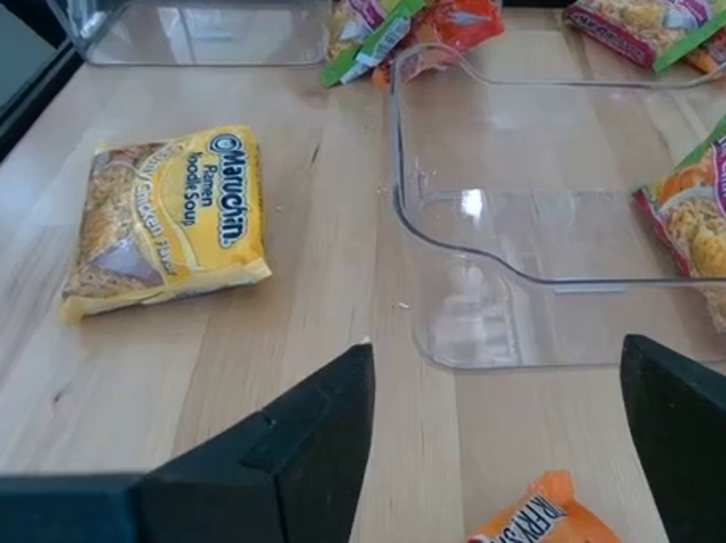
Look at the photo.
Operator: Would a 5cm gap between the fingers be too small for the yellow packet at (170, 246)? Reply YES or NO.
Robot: YES.
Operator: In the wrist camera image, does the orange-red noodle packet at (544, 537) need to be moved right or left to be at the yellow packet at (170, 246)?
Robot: Left.
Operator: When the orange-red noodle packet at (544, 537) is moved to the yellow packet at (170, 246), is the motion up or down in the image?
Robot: Up.
